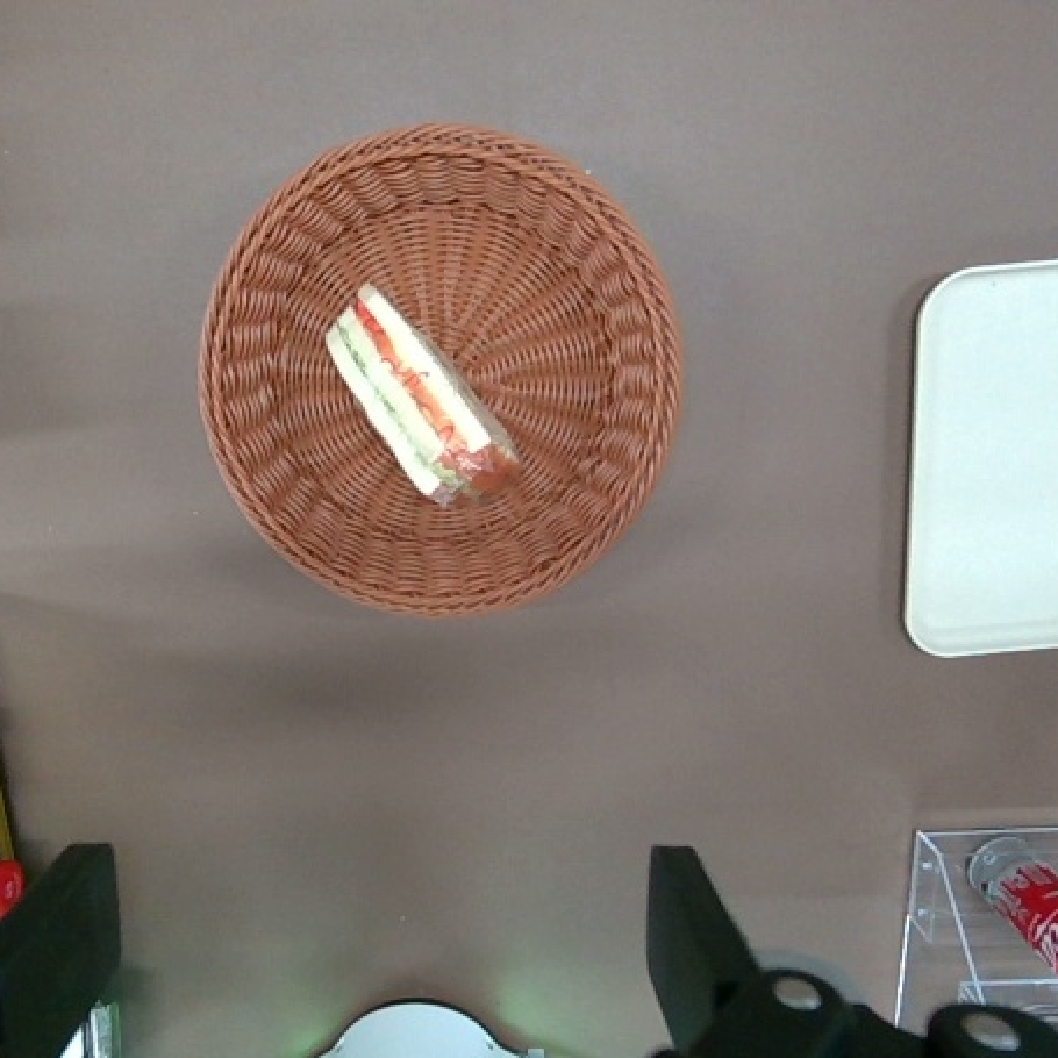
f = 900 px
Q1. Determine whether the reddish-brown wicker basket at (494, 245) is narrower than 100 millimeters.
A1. No.

